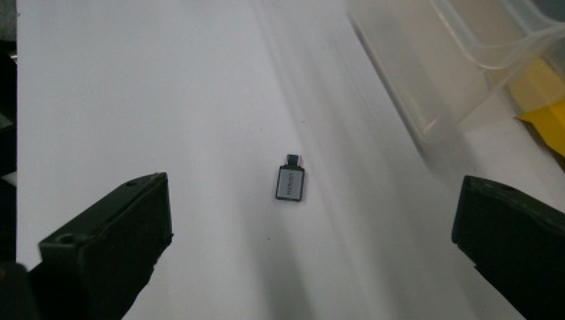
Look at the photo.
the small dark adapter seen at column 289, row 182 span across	14 mm
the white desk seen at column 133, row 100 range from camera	188 mm
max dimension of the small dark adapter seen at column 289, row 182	26 mm
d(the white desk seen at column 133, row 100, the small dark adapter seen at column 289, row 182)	116 mm
